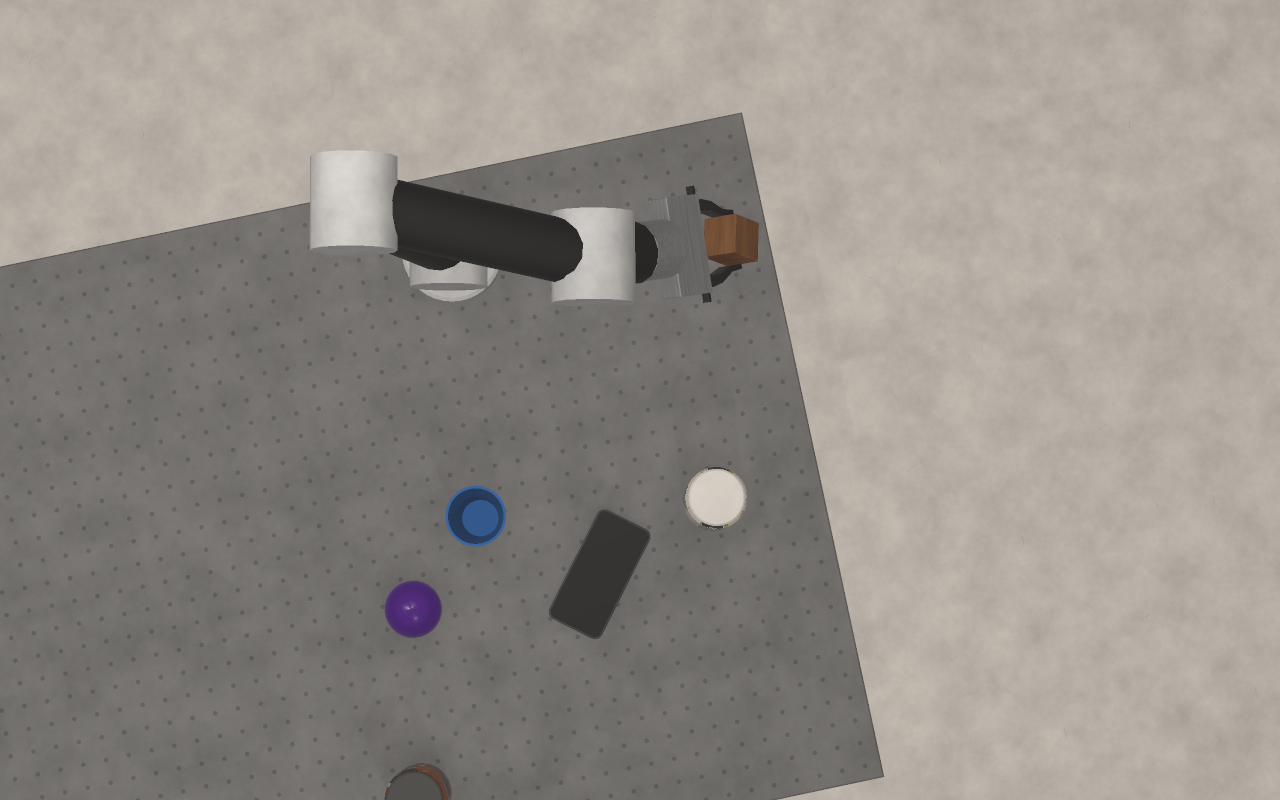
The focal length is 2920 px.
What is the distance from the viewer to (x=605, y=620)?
3391 millimetres

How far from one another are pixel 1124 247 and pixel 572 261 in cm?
134.8

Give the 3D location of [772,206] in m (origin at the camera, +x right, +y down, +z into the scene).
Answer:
(0.189, -0.276, 4.156)

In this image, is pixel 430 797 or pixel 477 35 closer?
pixel 430 797

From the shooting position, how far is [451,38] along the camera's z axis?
417.0cm

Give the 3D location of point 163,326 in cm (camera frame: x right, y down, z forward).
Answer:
(-55.9, -8.6, 341.9)

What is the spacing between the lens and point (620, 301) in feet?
10.083

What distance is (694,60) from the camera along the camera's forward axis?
4.169m

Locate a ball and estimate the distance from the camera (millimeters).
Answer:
(413, 609), 3332 millimeters

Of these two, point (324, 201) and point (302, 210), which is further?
point (302, 210)

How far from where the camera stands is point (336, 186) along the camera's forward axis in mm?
2924

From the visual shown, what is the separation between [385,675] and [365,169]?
72.4cm

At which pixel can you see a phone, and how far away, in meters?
(599, 574), 3.394 meters

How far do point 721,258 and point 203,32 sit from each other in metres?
1.196

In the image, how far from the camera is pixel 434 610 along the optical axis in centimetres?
334.5

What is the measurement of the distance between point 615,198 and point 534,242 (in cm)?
42.3

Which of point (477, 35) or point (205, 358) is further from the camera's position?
point (477, 35)

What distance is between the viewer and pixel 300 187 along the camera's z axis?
4.155 metres

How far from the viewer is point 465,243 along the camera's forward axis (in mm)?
2991
